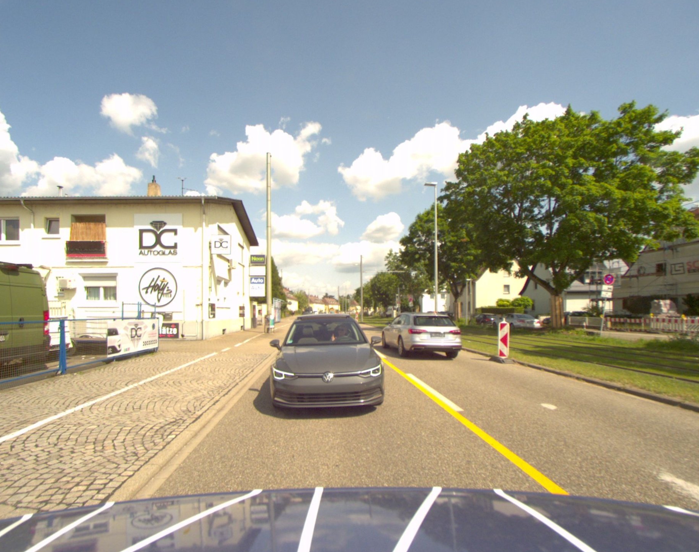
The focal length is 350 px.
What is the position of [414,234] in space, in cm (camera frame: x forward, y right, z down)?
(4135, 715, -447)

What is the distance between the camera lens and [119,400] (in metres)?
5.87

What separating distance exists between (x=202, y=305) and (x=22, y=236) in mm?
9905

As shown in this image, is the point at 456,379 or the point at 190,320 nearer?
the point at 456,379

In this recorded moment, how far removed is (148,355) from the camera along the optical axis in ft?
38.3

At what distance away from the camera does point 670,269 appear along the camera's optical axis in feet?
101

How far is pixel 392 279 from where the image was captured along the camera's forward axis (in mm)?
71393

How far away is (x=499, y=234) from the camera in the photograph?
26647mm

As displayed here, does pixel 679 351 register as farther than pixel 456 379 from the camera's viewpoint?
Yes

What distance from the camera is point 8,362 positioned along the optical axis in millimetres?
5963

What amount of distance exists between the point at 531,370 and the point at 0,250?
24.2m

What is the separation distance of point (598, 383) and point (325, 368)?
20.9ft

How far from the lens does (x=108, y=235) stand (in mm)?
17142

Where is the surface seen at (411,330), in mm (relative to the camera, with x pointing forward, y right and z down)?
(10329, 1770, 1645)

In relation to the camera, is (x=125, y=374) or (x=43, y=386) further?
(x=125, y=374)

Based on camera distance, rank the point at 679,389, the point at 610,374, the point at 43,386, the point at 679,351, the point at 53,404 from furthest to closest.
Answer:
1. the point at 679,351
2. the point at 610,374
3. the point at 679,389
4. the point at 43,386
5. the point at 53,404

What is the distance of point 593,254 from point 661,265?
14.3 m

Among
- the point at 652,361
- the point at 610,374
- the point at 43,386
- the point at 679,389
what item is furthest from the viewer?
the point at 652,361

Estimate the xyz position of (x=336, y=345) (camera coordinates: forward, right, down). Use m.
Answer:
(6.75, -0.31, 1.38)

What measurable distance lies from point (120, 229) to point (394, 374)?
1612 centimetres

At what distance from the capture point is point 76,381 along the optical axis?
7.32 meters

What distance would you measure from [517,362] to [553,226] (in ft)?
54.7

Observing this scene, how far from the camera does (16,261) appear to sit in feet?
54.5
